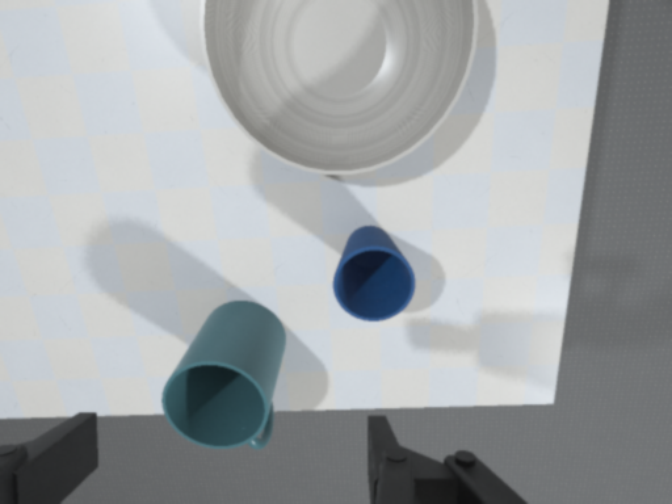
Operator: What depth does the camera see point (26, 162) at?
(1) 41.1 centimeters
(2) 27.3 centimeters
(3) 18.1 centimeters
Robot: (1)
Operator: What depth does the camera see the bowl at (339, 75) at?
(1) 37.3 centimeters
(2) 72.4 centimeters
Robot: (1)
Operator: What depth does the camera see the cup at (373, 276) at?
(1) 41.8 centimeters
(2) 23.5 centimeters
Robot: (1)
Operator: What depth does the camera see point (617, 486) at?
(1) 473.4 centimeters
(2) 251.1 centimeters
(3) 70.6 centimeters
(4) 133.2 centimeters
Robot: (4)
